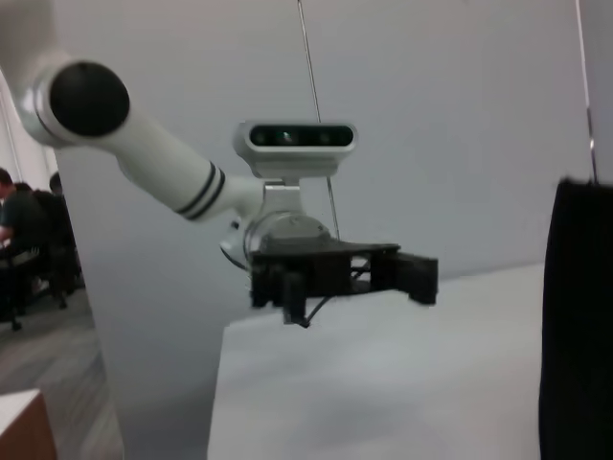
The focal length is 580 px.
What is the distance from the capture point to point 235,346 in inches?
29.16

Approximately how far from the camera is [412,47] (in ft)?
2.841

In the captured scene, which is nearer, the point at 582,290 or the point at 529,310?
the point at 582,290

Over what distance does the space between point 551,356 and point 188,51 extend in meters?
0.742

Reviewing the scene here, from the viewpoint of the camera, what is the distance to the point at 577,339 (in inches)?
8.26

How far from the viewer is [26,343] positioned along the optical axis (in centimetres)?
329.9

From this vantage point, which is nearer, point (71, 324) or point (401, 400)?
point (401, 400)

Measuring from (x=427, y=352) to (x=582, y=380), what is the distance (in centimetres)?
41.9

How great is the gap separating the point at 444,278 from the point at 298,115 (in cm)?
34.2

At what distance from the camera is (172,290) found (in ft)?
2.873

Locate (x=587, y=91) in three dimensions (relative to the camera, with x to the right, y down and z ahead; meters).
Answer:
(0.415, -0.211, 0.885)

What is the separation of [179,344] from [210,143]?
0.309 metres

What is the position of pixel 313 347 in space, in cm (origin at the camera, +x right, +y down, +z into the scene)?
(0.1, 13.8, 69.1)

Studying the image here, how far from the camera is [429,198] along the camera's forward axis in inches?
35.41

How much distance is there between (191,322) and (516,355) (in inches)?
19.43

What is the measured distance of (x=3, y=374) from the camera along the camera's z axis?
282.2 centimetres

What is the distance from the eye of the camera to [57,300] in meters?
4.159

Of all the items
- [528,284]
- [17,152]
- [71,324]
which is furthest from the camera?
[17,152]

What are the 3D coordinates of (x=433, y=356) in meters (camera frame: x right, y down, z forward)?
(0.126, 0.131, 0.610)

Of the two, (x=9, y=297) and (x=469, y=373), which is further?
(x=9, y=297)

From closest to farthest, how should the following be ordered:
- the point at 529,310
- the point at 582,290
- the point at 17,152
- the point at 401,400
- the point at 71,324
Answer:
the point at 582,290 < the point at 401,400 < the point at 529,310 < the point at 71,324 < the point at 17,152

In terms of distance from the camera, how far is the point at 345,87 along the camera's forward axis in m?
0.867

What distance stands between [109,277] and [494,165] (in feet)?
1.993
